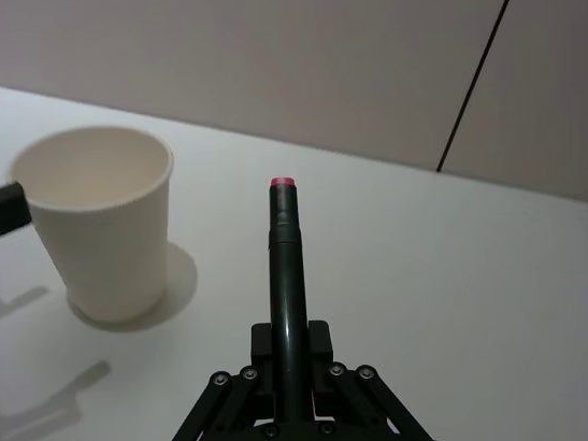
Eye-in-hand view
does the surface at (x=225, y=75) exceed 90 centimeters in distance from the camera
Return a boolean.
False
As seen in the photo, which lies farther from the camera: the surface at (x=51, y=165) or the surface at (x=316, y=147)?
surface at (x=316, y=147)
At what distance from the camera does the surface at (x=103, y=181) appear? In centimeters, please. Number only.
28.0
The surface at (x=573, y=158) further away than the surface at (x=110, y=293)? Return a boolean.
True
From this vantage point, how far off is the surface at (x=194, y=199)? In centimeters, please. Number only.
40.3
What distance separates the surface at (x=573, y=158) from the surface at (x=103, y=181)? In centimeters, please. Number only.
46.0
Based on this photo, what's the distance between the surface at (x=225, y=75) and the surface at (x=110, y=293)? In centimeters, please. Number only.
29.1
